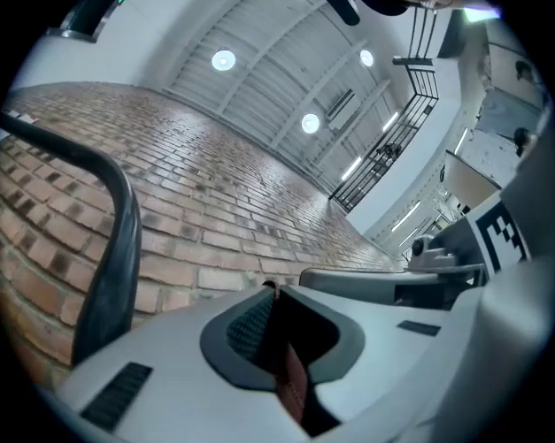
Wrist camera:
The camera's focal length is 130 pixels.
**Estimate depth: the spot at <212, 229>. [m] Format: JSON**
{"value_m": 0.4}

**Estimate depth: the spot at <355, 175>. [m] Format: JSON**
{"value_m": 3.4}

**Estimate depth: the spot at <286, 171>. [m] Format: JSON**
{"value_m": 2.5}

**Estimate depth: the spot at <386, 174>. [m] Format: JSON**
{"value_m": 2.4}

**Estimate depth: the spot at <228, 124>. [m] Format: JSON**
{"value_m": 3.1}

**Estimate depth: the spot at <234, 101>. [m] Format: JSON**
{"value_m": 2.9}

